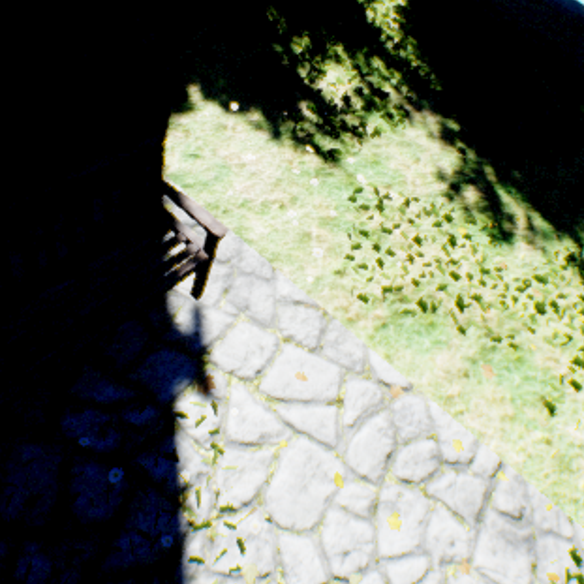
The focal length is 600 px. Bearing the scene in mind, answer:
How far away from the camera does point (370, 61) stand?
676 cm

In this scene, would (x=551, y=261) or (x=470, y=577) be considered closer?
(x=470, y=577)

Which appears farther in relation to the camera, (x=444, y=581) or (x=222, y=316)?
(x=222, y=316)

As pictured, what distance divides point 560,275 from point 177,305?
3.41 m

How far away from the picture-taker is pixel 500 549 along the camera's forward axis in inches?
151

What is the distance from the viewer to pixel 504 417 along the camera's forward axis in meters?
4.37

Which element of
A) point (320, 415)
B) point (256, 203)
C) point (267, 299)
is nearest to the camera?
point (320, 415)

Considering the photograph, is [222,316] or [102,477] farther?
[222,316]

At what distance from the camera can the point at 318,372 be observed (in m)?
4.15

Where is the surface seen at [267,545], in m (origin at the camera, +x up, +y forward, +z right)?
(-1.31, 3.46, -0.13)

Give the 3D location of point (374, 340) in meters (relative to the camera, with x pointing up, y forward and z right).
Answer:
(-0.31, 4.43, 0.59)

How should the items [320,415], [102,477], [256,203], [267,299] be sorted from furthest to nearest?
[256,203] → [267,299] → [320,415] → [102,477]

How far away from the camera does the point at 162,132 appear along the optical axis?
4585 mm

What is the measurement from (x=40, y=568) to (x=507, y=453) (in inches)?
113

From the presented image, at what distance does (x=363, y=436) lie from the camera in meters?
3.98

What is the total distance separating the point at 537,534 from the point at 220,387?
6.96ft

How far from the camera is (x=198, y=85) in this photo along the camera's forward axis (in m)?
5.59

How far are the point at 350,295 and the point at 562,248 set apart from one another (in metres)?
2.38

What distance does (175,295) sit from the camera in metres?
4.17

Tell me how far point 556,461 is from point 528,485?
328 millimetres

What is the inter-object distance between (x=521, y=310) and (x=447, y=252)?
74cm

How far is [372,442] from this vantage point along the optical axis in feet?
13.0

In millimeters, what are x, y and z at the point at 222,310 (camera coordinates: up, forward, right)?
(-99, 4212, -481)
